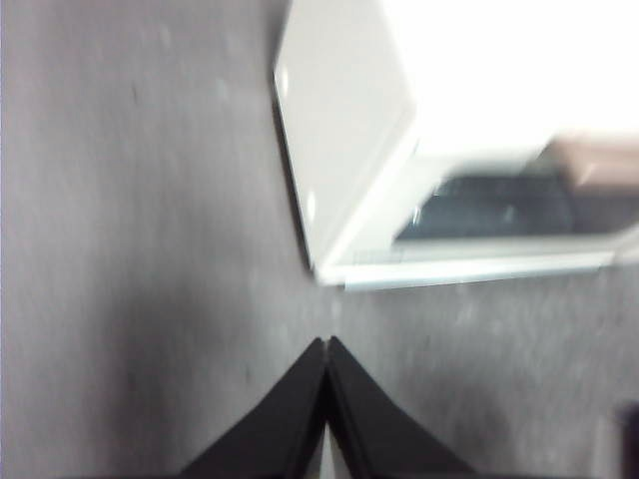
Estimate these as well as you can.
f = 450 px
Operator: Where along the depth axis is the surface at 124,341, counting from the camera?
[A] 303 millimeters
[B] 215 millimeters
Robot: [A] 303 millimeters
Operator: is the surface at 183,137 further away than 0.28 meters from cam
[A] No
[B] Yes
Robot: [B] Yes
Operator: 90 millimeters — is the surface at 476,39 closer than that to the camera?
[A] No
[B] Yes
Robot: [A] No
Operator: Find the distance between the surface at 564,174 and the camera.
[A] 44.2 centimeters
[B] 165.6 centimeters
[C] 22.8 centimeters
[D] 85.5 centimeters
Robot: [C] 22.8 centimeters
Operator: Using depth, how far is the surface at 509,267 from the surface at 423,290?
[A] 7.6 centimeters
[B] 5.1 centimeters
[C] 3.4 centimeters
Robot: [A] 7.6 centimeters
